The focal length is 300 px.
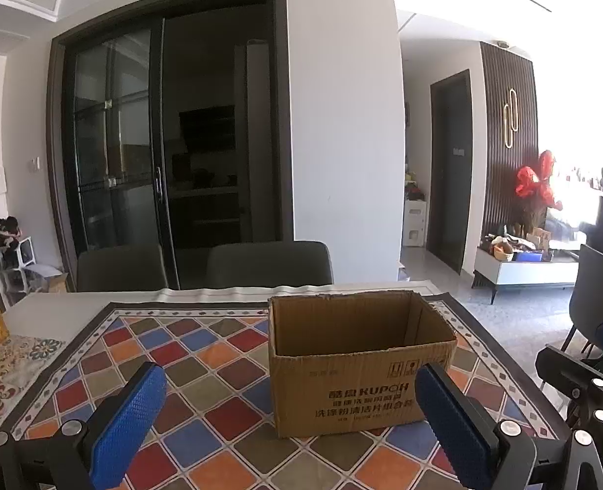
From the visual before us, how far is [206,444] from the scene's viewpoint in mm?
331

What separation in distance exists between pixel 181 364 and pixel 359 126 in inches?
53.52

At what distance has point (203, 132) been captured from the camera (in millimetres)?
1719

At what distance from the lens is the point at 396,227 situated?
1.603 meters

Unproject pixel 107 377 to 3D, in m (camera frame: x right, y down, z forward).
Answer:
(-0.364, 0.239, 0.442)

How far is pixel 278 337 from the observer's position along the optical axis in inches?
17.93

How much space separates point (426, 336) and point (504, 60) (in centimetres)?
288.0

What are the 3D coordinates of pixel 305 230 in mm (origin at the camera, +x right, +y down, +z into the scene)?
(19, -73, 1578)

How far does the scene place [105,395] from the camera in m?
0.397

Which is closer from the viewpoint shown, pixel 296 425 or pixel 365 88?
pixel 296 425

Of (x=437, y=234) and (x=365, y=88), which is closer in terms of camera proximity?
(x=365, y=88)

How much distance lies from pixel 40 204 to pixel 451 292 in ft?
10.771

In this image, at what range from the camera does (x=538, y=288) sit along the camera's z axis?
7.175ft

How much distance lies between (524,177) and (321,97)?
1.978 metres

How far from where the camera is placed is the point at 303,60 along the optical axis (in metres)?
1.330

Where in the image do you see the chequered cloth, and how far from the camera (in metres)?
[244, 485], 0.272 metres

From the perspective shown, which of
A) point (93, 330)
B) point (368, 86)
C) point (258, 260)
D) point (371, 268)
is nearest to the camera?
point (93, 330)

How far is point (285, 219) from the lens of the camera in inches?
61.35
